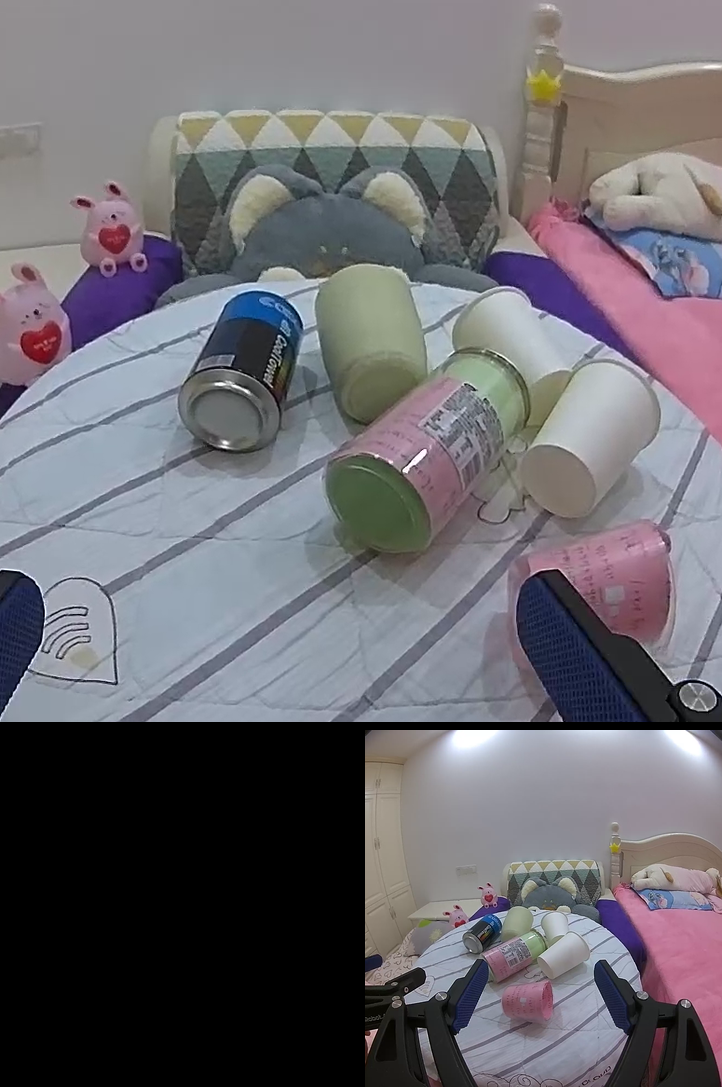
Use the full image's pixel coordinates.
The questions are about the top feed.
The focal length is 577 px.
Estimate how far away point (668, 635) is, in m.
0.23
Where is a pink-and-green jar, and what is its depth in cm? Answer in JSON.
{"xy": [415, 464], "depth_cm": 26.3}
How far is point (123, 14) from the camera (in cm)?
100.1
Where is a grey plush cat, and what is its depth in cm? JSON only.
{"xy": [327, 245], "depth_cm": 96.1}
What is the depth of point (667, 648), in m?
0.22
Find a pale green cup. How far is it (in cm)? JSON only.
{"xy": [373, 343], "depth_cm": 36.0}
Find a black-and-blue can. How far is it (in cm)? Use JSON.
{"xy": [243, 380], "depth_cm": 33.1}
